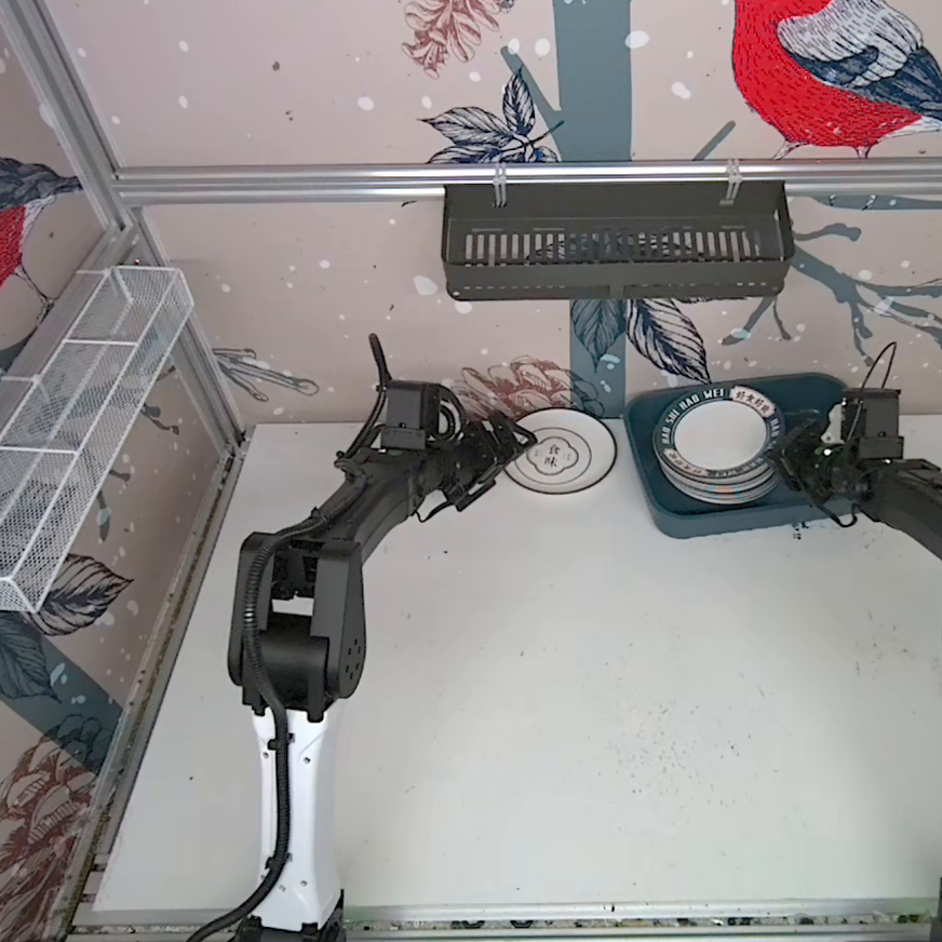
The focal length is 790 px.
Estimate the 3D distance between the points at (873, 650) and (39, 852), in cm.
96.9
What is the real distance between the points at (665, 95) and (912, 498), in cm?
53.3
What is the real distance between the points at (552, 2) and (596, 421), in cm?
56.6
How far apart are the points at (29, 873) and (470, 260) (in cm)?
81.4
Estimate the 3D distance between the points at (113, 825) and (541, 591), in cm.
55.3
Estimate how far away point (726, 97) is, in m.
0.906
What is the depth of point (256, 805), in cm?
62.7
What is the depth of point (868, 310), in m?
1.123
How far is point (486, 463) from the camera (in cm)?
94.4
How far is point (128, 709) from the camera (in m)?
0.989
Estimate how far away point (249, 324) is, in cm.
112.4
